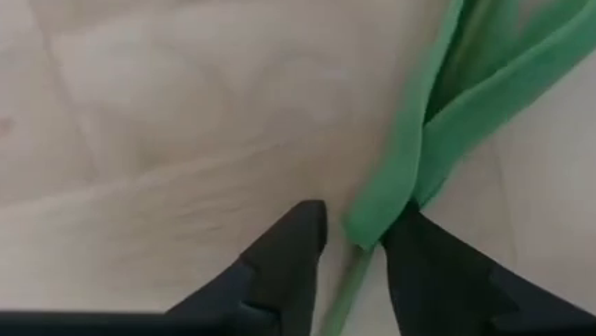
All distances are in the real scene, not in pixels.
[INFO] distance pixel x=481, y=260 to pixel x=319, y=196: 3.5 centimeters.
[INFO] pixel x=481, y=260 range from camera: 7.5 centimeters.
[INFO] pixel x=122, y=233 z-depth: 9.7 centimeters.
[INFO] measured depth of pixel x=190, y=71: 8.8 centimeters.
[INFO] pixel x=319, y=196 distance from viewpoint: 9.7 centimeters.
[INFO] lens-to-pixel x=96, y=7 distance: 8.4 centimeters.
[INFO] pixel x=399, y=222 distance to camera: 9.3 centimeters.
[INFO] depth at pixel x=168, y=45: 8.6 centimeters.
